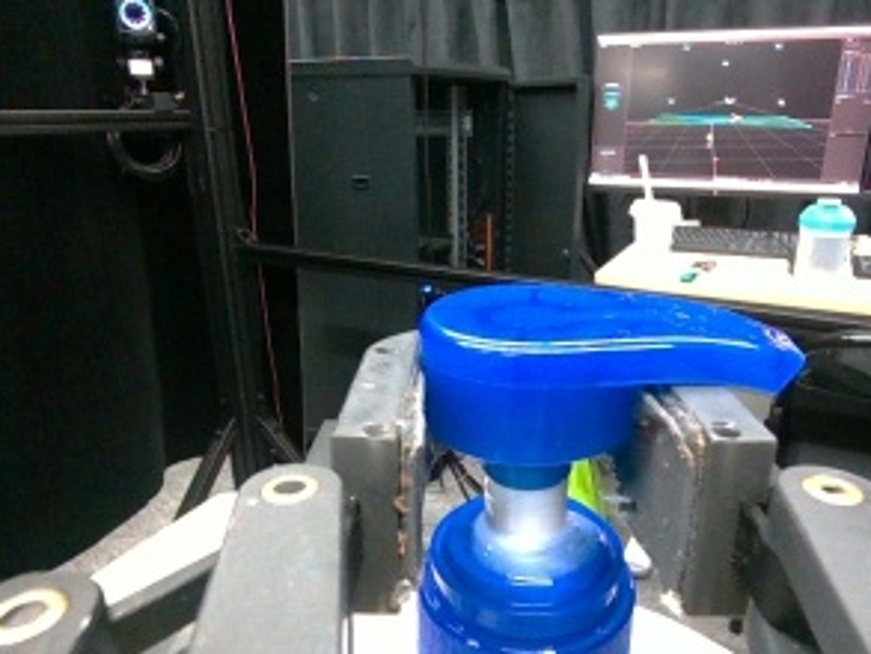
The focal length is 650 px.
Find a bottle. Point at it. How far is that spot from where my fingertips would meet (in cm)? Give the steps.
Where the fingertips would meet: at (519, 382), depth ~ 11.2 cm
Bottle: at (824, 218), depth ~ 110.6 cm
Forward = object depth - fingertip depth = 110.6 - 11.2 = 99.4 cm
Right of the fingertips ~ 60.4 cm
Down from the fingertips ~ -22.3 cm
Distance = sqrt(forward**2 + right**2 + down**2) = sqrt(99.4**2 + 60.4**2 + (-22.3)**2) = 118.4 cm
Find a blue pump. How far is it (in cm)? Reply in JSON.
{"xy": [497, 381], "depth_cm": 8.4}
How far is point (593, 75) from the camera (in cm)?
154.0
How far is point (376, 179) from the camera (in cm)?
162.9
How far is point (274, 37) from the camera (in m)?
1.376
